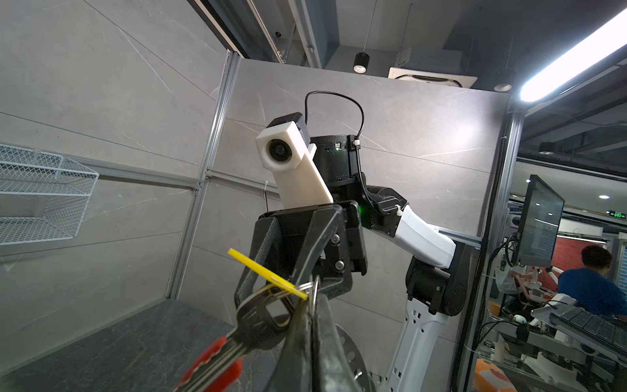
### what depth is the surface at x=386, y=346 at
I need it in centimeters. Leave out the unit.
71.3

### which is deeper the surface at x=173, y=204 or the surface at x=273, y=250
surface at x=173, y=204

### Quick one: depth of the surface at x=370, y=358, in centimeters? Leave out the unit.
72.1

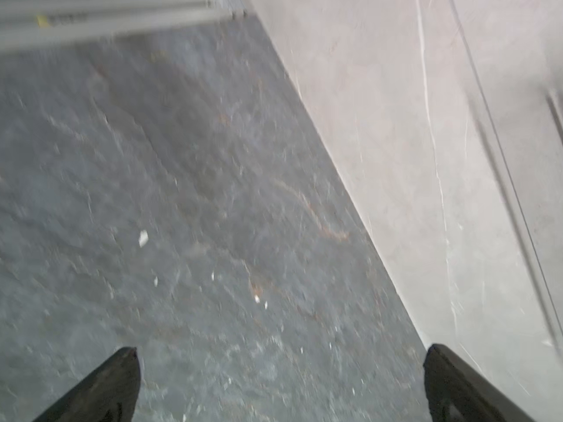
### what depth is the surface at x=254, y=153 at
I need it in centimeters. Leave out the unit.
35.5

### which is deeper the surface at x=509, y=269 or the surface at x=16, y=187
surface at x=509, y=269

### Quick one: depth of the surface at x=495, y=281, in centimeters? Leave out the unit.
50.1

